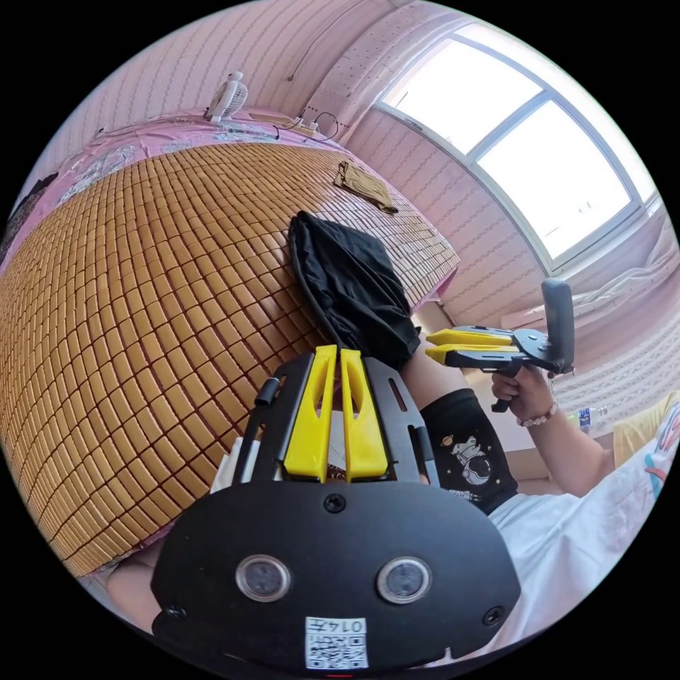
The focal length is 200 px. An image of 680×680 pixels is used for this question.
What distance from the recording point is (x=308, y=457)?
6.2 centimetres

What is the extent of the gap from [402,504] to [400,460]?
0.059 feet

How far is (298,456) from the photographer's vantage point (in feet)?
0.20

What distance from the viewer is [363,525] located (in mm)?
40

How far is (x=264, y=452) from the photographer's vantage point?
6.2 centimetres

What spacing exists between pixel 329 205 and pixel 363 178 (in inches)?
12.99

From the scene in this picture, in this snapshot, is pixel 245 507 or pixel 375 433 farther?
pixel 375 433

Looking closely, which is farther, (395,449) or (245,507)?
(395,449)

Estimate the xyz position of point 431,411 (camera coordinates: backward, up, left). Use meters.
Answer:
(-0.305, -0.108, -0.145)

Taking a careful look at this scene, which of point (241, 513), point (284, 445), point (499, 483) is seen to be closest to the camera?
point (241, 513)

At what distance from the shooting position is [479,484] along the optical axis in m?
0.22

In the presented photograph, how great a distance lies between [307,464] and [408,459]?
35 millimetres

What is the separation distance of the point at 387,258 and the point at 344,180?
0.32 meters

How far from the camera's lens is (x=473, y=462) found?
0.24 m

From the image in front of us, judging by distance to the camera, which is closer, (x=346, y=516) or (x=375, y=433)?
(x=346, y=516)

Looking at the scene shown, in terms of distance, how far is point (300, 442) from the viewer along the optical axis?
0.221ft

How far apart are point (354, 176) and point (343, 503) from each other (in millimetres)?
782

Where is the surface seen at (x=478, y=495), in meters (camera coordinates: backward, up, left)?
(-0.208, -0.223, -0.202)

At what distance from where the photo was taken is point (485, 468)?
0.23m

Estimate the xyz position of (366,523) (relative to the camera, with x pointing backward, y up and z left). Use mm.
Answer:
(-40, -46, -6)

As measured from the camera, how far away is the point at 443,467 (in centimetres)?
25.5

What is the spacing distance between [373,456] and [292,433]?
31mm

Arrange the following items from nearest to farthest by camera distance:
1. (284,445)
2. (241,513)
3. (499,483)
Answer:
(241,513)
(284,445)
(499,483)
